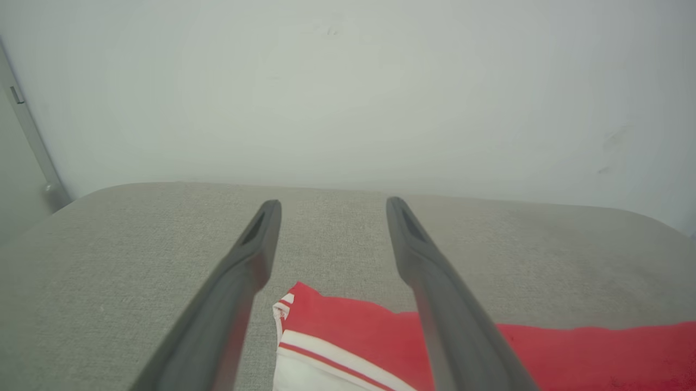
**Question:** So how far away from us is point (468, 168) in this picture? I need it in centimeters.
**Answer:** The depth is 67.3 centimeters.

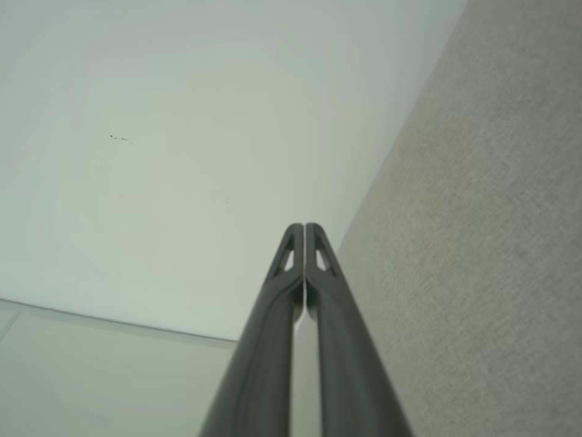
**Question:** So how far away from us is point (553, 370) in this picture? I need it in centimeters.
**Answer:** The depth is 14.0 centimeters.

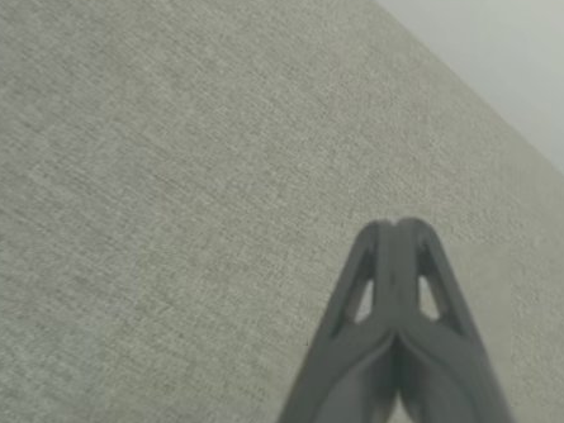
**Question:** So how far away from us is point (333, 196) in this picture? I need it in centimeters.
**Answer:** The depth is 27.4 centimeters.

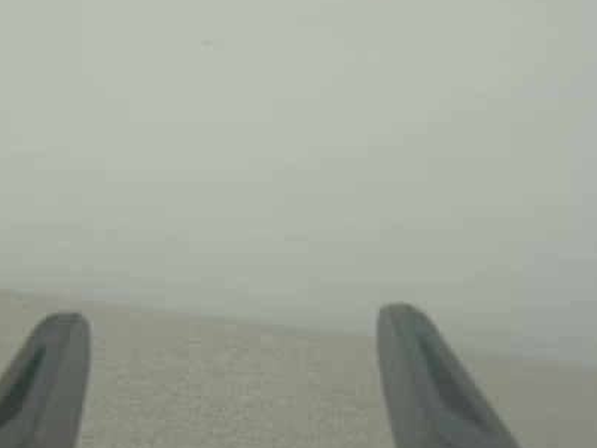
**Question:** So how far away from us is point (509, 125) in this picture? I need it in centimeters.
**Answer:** The depth is 63.9 centimeters.

